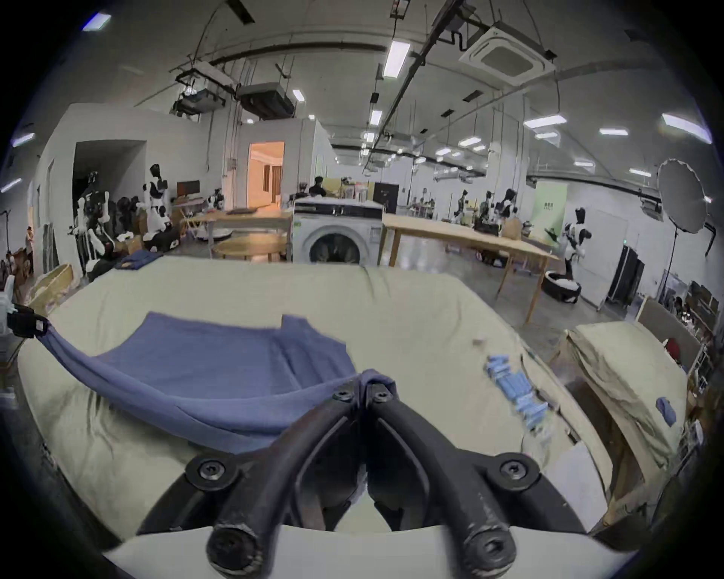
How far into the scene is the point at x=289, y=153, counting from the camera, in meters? 5.047 meters
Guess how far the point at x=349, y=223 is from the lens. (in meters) 1.327 meters
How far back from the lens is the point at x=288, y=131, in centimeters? 475.7 centimeters
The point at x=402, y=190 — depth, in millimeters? 7265 millimeters
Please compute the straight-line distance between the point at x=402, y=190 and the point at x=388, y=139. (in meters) 2.043 meters
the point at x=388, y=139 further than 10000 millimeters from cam no
